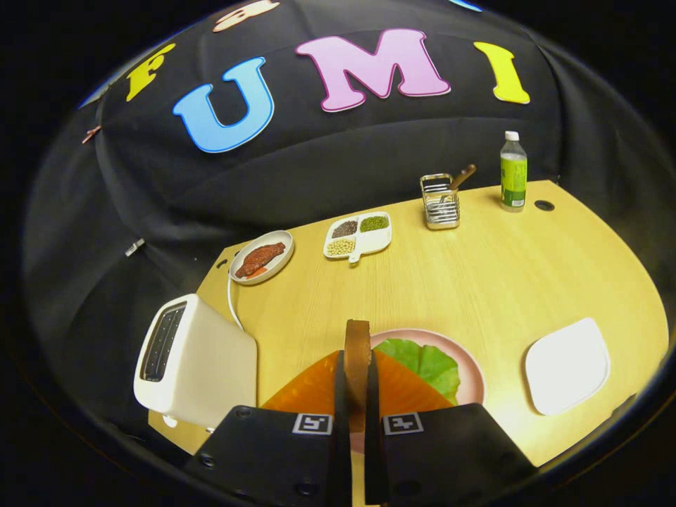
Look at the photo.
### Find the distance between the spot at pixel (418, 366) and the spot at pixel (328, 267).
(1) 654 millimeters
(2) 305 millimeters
(2)

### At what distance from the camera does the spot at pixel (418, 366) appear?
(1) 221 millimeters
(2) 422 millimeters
(1)

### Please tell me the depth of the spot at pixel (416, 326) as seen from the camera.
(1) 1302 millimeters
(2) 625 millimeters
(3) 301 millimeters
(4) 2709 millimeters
(3)

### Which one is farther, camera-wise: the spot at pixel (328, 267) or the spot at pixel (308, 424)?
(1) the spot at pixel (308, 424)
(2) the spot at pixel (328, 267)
(2)

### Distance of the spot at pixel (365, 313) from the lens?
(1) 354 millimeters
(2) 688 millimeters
(1)

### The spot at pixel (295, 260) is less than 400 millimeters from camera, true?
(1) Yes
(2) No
(2)

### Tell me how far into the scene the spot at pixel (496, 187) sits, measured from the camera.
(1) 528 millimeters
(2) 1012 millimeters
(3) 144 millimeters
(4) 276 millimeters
(1)

